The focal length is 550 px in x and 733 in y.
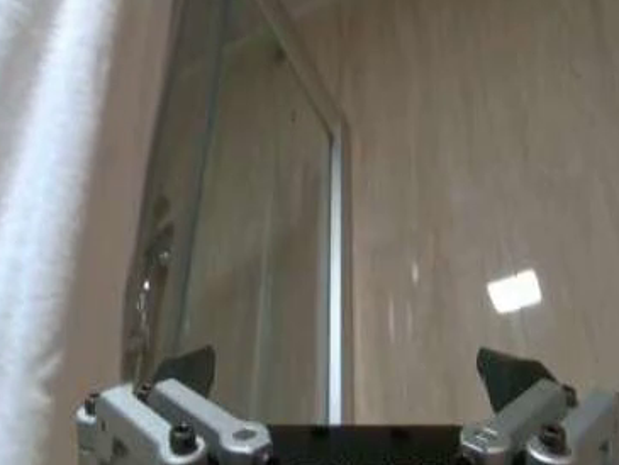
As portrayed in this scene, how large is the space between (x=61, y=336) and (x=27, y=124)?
0.494 ft

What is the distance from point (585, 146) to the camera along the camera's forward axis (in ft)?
2.948

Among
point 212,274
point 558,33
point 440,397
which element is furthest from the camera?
point 558,33

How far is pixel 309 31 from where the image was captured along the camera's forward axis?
1354 mm

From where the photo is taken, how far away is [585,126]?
0.910 m

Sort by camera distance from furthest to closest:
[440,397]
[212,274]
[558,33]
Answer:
[558,33] > [440,397] > [212,274]

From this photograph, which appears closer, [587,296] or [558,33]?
[587,296]

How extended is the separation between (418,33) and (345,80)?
0.179 metres

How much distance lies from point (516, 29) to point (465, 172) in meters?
0.256

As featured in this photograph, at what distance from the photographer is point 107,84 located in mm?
464

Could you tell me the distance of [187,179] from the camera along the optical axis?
2.319 ft

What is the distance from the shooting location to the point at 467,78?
106.9cm

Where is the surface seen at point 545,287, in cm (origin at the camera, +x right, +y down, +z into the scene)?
(36.2, 6.3, 84.7)

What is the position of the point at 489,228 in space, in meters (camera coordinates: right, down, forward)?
(0.302, -0.007, 0.927)

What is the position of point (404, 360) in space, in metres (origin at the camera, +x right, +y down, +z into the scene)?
(0.154, 0.155, 0.911)

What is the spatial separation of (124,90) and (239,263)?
0.342m

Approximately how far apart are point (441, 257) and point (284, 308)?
11.09 inches

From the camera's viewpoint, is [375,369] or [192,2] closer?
[192,2]

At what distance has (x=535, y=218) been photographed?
89.6cm

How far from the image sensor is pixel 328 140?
111.2 cm

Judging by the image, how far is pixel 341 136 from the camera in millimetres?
1112

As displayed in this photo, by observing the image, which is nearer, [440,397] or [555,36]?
[440,397]

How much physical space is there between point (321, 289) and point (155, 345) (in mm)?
413
